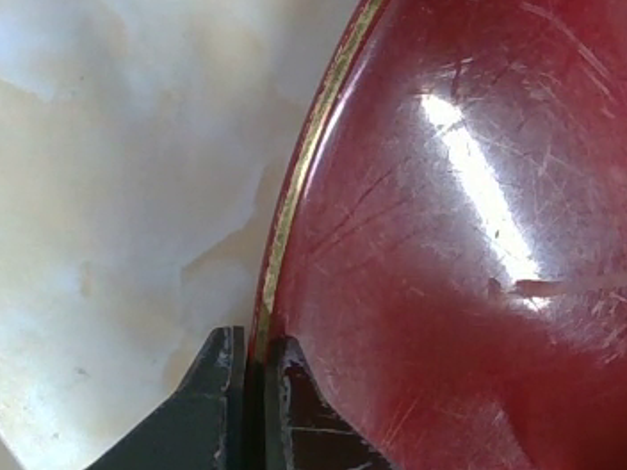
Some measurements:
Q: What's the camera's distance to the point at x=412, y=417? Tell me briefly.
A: It's 153 millimetres away.
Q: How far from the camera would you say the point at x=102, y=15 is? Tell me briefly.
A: Depth: 134 millimetres.
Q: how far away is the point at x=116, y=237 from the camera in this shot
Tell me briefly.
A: 142 millimetres from the camera.
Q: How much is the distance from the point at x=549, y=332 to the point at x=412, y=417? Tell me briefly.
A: 32 millimetres
